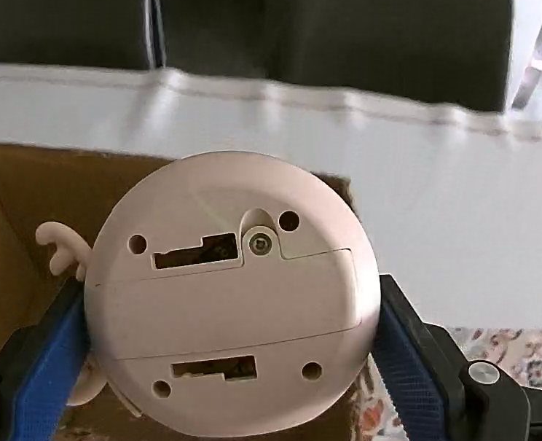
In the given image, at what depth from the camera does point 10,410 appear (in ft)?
0.216

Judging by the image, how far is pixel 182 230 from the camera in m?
0.096

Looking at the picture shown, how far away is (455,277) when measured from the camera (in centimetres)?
37.4

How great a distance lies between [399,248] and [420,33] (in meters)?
0.399

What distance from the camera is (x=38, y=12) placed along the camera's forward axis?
55.2 centimetres

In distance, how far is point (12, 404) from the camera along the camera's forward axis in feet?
0.219

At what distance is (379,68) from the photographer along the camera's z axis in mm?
658

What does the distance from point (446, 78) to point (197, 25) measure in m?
1.646

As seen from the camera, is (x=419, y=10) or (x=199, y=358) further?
(x=419, y=10)

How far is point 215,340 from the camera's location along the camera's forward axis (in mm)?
94

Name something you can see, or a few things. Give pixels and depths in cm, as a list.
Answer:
- round beige plastic toy [234,291]: 9.4 cm

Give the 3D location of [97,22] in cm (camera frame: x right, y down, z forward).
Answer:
(-24.0, -27.3, 55.0)

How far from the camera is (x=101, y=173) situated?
0.229 meters

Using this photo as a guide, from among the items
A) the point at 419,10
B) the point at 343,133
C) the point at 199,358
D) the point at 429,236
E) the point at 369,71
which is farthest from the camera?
the point at 369,71

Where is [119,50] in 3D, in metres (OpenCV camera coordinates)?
(-0.208, -0.233, 0.565)

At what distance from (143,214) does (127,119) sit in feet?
1.407

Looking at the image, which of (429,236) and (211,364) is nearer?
(211,364)

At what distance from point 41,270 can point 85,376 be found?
248 mm
